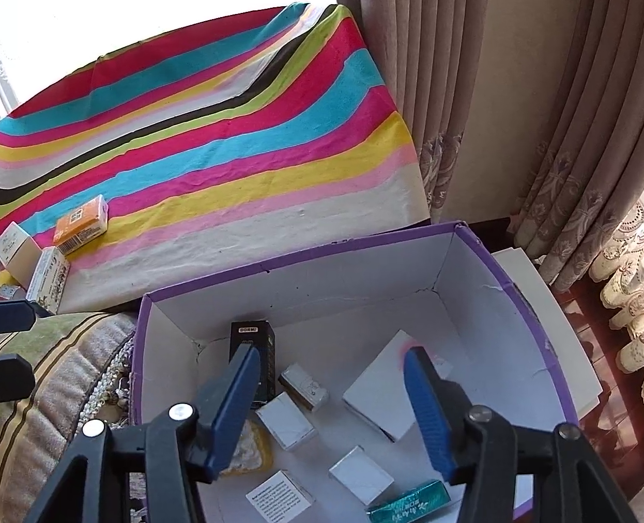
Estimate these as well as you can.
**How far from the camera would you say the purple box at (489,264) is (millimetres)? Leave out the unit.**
245

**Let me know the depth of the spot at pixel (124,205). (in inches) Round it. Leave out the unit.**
13

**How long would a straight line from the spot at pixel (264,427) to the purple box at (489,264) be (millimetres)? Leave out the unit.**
253

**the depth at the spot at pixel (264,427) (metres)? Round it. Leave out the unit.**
0.27

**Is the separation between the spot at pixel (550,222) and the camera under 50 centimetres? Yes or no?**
no

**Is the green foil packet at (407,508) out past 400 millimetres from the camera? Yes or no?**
no

